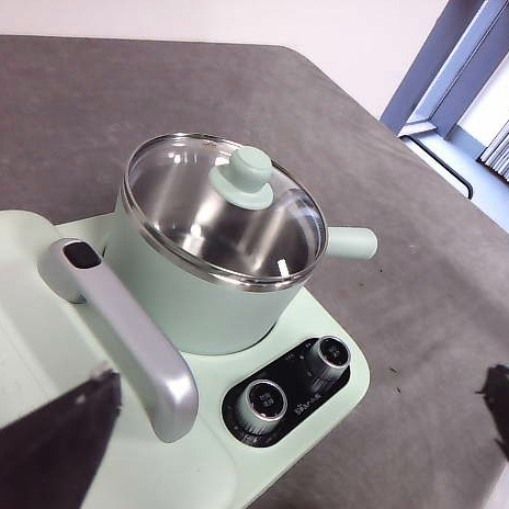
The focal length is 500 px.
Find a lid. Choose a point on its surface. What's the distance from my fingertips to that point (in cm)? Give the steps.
Where the fingertips would meet: pixel (308, 383), depth ≈ 12.3 cm
Lid: pixel (212, 202), depth ≈ 34.9 cm
Ahead = object depth − fingertip depth = 34.9 − 12.3 = 22.6 cm
Right of the fingertips ≈ -6.6 cm
Down from the fingertips ≈ -7.3 cm
Total distance = √(ahead² + right² + down²) = √(22.6² + (-6.6)² + (-7.3)²) = 24.6 cm
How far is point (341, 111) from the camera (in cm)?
96.5
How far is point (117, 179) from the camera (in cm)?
55.1
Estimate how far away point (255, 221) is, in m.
0.356
